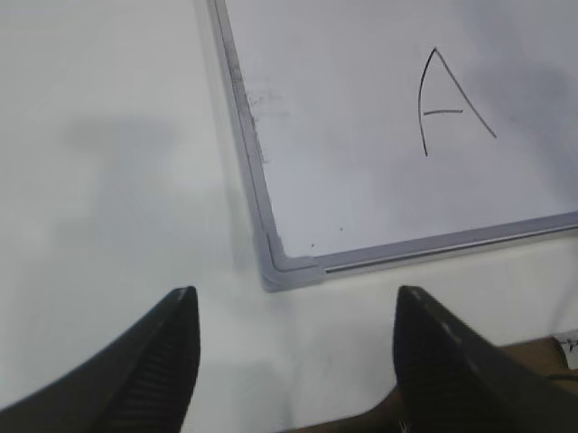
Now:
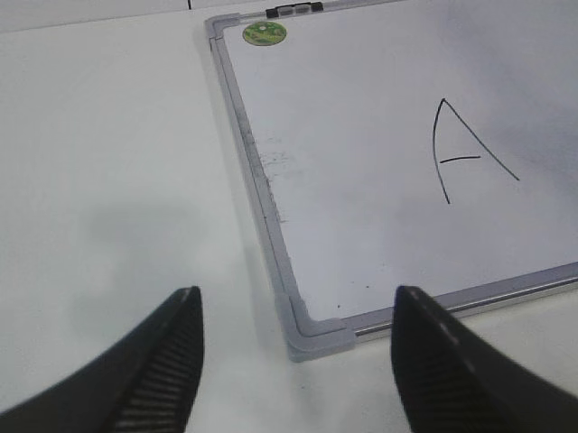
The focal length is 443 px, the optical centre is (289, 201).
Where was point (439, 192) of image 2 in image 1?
[418, 143]
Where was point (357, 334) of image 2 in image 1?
[327, 271]
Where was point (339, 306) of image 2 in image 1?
[313, 245]
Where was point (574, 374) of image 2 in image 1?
[519, 319]
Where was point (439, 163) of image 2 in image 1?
[422, 115]
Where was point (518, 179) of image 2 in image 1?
[495, 136]
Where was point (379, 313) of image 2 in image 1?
[349, 254]
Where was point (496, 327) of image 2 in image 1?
[454, 273]
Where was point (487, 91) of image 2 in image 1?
[478, 43]
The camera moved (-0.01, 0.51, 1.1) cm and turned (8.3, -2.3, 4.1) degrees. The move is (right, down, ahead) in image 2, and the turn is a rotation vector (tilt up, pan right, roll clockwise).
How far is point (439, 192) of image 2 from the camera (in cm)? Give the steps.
Match in image 1: (418, 143)
Lens distortion: small
With the camera's turn undone = (418, 143) rotated by (-8.3, 2.3, -4.1) degrees = (434, 197)
Shift in x = 434 - 439 = -5 px, too small to triangulate
Depth by eye: about 39.4 cm
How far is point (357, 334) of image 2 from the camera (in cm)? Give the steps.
Match in image 1: (327, 271)
Lens distortion: small
With the camera's turn undone = (327, 271) rotated by (-8.3, 2.3, -4.1) degrees = (354, 336)
Shift in x = 354 - 357 = -3 px, too small to triangulate
Depth by eye: about 31.2 cm
